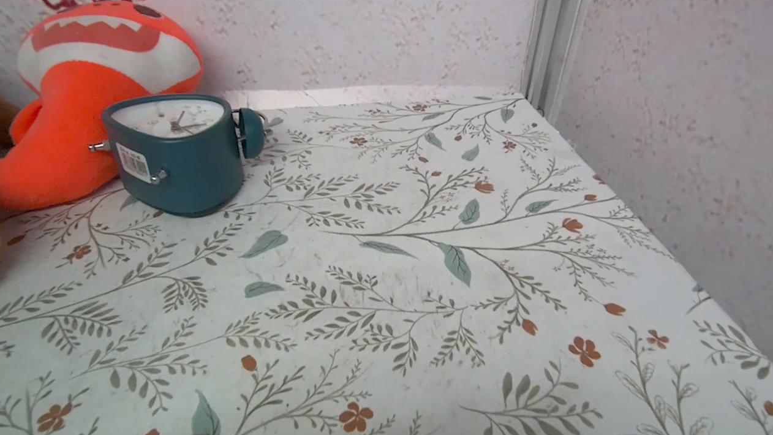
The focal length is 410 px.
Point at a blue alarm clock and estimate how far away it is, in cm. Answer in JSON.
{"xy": [178, 143], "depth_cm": 27.1}
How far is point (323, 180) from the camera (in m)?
0.344
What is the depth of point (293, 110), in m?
0.439
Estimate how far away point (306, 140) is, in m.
0.392
